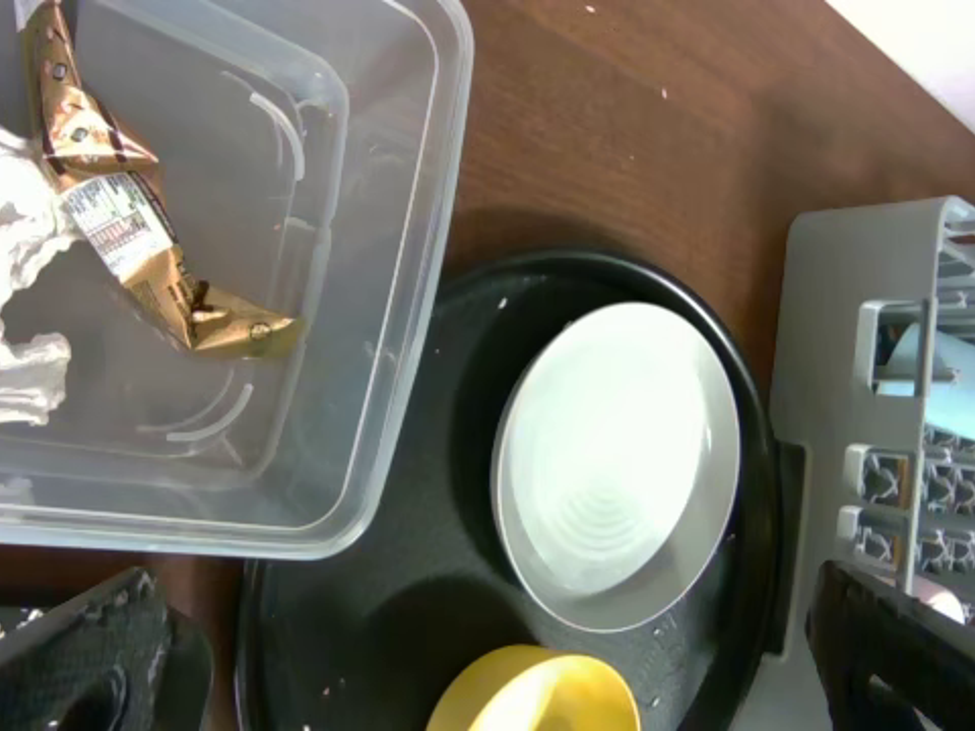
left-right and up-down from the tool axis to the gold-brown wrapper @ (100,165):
left 0.129 meters, then up 0.037 meters
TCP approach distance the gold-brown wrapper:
0.153 meters
